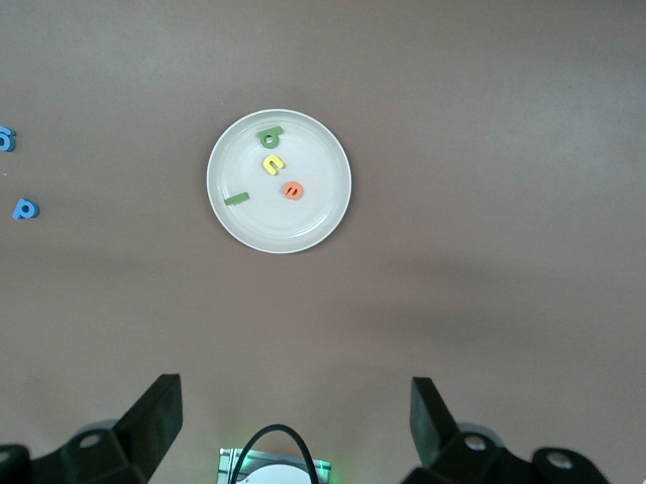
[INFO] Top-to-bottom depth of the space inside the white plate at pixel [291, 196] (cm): 1.9
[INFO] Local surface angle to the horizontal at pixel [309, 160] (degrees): 2
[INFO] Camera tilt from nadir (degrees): 15
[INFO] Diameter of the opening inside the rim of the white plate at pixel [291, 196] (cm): 18.5
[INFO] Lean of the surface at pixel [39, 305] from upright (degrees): 90
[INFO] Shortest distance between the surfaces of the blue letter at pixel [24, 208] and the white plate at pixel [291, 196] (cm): 25.0
